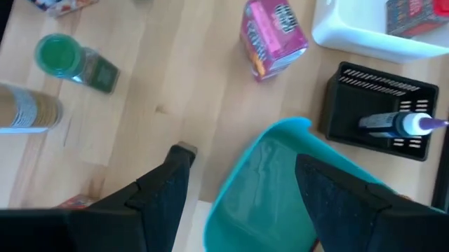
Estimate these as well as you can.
Operator: Using the usual image convention with the origin at the top-left corner, which has a greater row index: the green-lidded jar located at (69,61) or the tan-lidded jar located at (30,108)?
1) the green-lidded jar
2) the tan-lidded jar
Robot: 2
Operator: For a grab at the centre of this view, which way would the grab be too far relative to the green-lidded jar located at (69,61), right or left?
1) right
2) left
Robot: 1
Operator: To group a napkin with the tan-lidded jar located at (30,108), which side of the photo, right or left, should it be placed on?
1) left
2) right
Robot: 1
Operator: Someone facing the camera is told to glance toward the tan-lidded jar located at (30,108). With 12 o'clock straight ahead, should they glance nearer 3 o'clock or 9 o'clock?
1) 3 o'clock
2) 9 o'clock
Robot: 1
